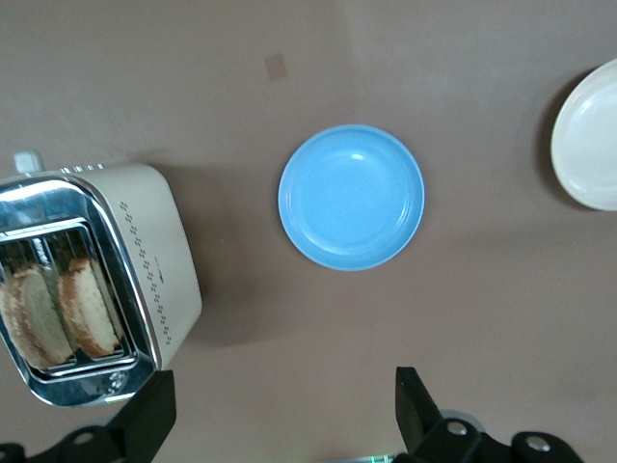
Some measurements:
> If the gripper must move away from the toaster, should it shift right or left in this view?
Right
> After a horizontal flip (left swapped with right), which half of the image would the toaster be in, left or right?
Right
